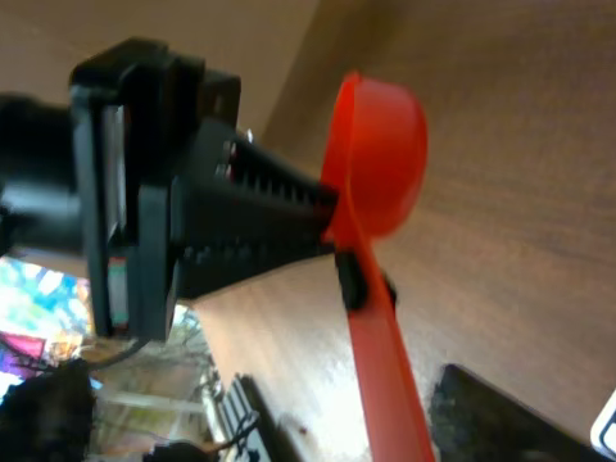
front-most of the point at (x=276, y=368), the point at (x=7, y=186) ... the point at (x=7, y=186)
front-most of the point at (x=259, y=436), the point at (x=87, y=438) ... the point at (x=87, y=438)
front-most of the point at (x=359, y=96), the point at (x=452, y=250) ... the point at (x=359, y=96)
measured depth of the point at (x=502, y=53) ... 40.2 centimeters
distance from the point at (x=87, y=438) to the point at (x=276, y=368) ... 48.3 centimeters
